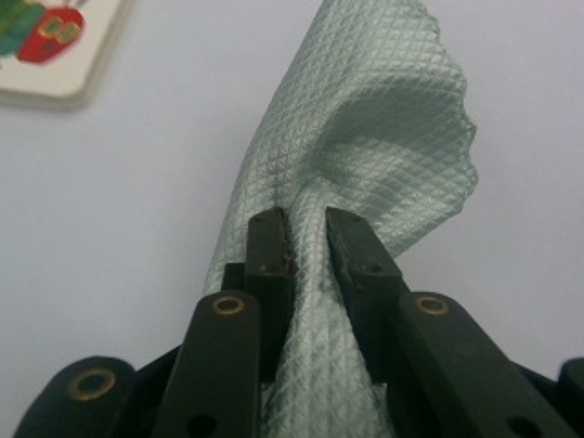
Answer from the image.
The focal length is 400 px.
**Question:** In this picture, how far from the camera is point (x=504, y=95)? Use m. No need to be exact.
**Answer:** 0.21 m

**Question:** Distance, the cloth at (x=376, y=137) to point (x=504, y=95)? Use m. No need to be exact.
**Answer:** 0.14 m

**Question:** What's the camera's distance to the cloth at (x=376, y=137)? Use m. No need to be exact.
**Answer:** 0.11 m

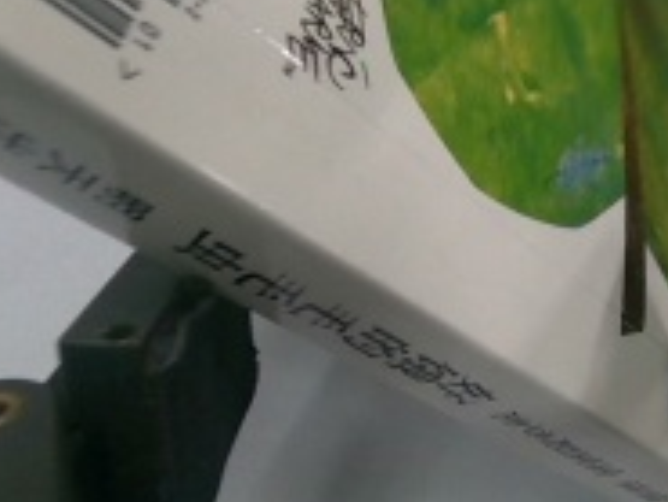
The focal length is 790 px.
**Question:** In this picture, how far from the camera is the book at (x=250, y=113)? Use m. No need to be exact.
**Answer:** 0.07 m

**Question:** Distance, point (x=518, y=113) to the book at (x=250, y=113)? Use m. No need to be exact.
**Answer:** 0.04 m

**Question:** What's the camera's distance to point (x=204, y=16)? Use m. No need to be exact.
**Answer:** 0.07 m

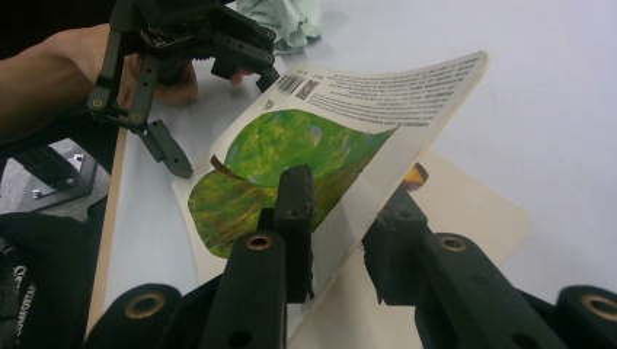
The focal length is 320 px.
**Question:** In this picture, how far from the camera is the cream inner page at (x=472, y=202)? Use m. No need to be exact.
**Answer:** 0.19 m

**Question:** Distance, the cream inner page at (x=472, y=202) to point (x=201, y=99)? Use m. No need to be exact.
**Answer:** 0.26 m

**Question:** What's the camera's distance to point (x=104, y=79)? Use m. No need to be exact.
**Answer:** 0.20 m

